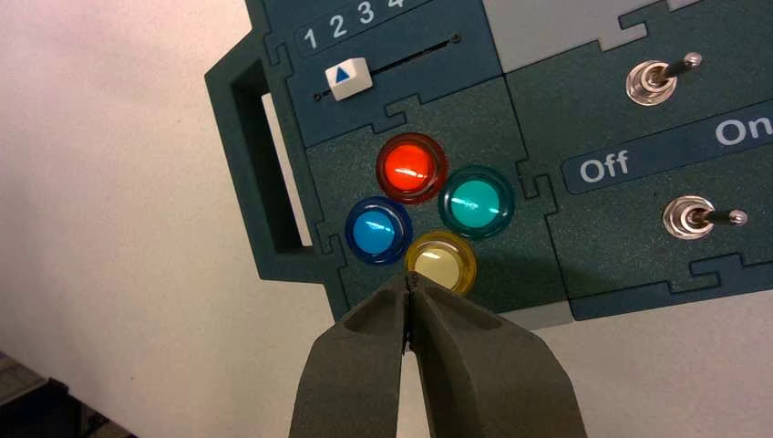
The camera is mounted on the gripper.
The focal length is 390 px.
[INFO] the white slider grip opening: 19 millimetres
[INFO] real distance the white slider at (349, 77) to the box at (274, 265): 101 millimetres
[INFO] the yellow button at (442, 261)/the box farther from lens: The box
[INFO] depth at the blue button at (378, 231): 177 millimetres
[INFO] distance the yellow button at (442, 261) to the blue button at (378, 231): 32 millimetres
